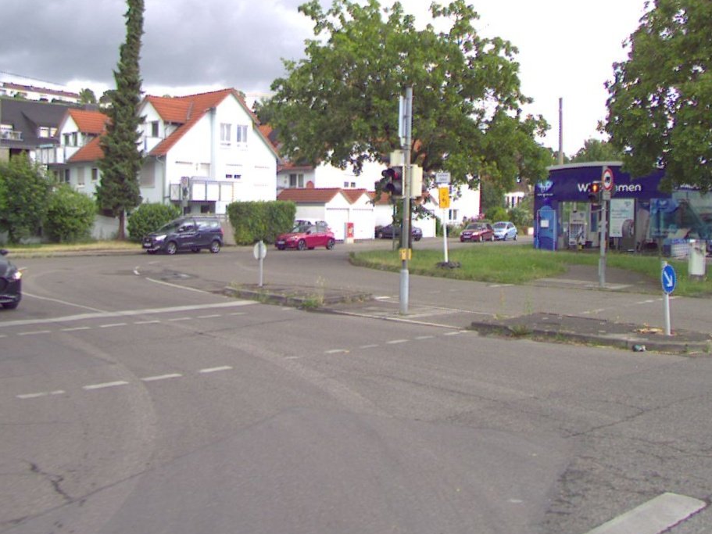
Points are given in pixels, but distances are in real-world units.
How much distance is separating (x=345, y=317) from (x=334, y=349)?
370 centimetres

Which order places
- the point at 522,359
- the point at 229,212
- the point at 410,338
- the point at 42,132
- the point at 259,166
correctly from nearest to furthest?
the point at 522,359 → the point at 410,338 → the point at 229,212 → the point at 259,166 → the point at 42,132

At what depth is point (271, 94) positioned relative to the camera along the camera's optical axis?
1134 inches

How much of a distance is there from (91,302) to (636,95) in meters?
15.9

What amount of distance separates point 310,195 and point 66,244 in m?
23.8

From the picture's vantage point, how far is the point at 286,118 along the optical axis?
92.0ft

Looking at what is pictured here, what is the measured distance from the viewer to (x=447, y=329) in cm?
1267

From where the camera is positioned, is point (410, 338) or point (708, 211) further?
point (708, 211)

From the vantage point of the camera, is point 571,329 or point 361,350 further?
point 571,329

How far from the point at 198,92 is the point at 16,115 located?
3021 centimetres

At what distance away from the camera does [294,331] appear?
39.1ft

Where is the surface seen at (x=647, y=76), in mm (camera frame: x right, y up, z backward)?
(8138, 5201, -22773)

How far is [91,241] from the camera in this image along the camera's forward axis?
3998 centimetres

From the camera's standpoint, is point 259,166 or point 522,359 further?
point 259,166

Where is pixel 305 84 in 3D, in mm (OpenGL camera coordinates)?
(-1794, 6227, -27303)

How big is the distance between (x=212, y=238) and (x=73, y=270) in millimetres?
14671

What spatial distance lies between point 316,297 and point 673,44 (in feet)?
41.2

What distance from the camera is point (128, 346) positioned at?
1004cm

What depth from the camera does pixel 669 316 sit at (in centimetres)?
1522

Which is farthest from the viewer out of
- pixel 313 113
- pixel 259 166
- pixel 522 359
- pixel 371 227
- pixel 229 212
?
pixel 371 227

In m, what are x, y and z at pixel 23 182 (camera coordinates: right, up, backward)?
(-15.95, 3.89, -35.50)

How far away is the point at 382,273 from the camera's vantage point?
24271mm

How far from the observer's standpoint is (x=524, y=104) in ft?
109
